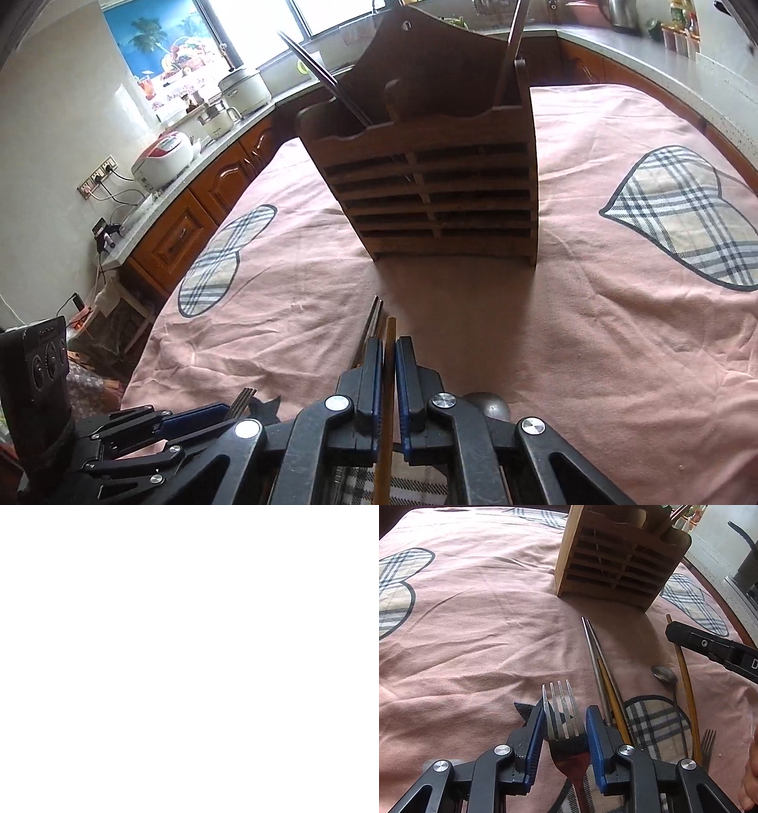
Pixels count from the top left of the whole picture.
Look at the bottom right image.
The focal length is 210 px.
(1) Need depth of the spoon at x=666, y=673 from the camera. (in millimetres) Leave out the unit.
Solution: 226
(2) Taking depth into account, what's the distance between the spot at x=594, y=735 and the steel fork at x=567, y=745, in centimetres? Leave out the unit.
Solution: 2.8
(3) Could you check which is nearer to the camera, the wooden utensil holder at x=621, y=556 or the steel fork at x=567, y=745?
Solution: steel fork
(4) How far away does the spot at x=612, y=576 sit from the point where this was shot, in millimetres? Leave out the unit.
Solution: 243
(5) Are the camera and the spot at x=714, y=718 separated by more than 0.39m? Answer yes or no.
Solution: no
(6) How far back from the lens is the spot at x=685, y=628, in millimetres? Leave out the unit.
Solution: 154
